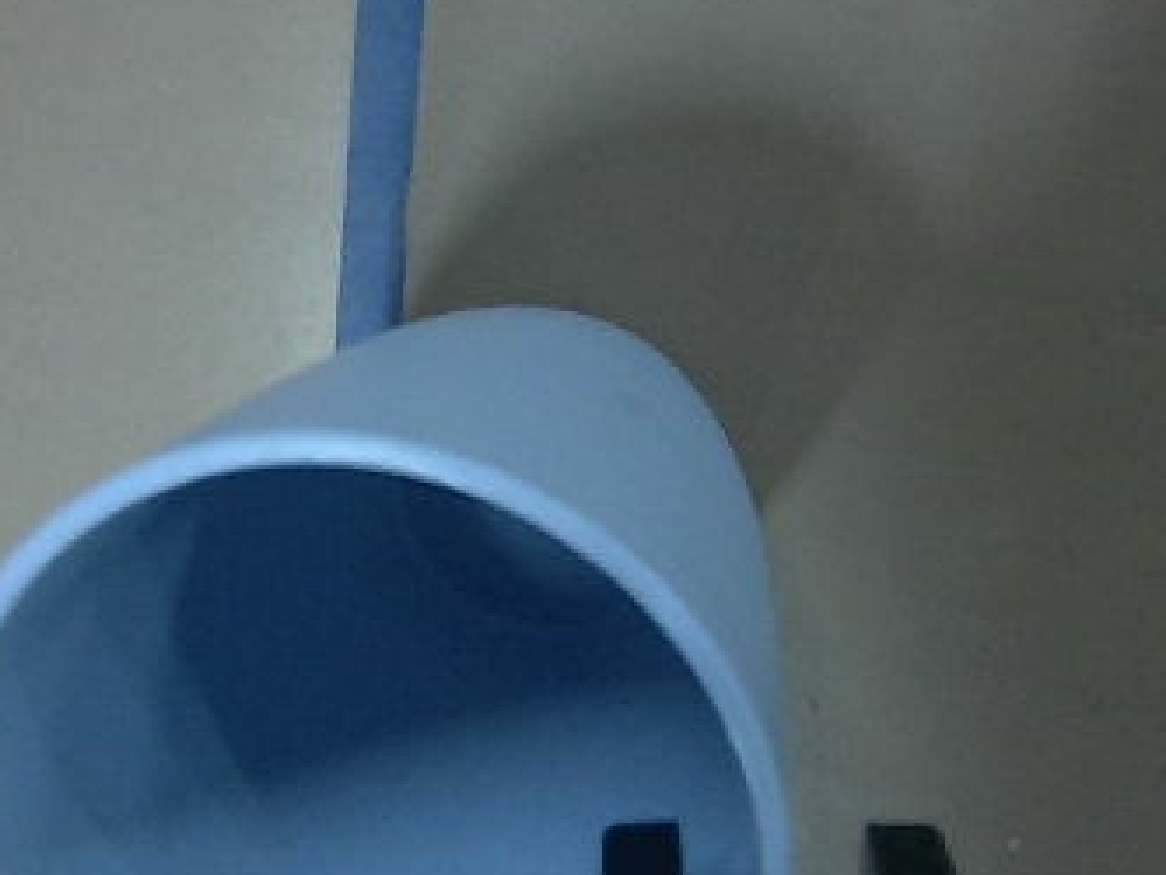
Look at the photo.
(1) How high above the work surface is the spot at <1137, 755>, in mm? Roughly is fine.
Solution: about 0mm
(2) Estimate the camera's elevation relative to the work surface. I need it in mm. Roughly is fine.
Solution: about 231mm
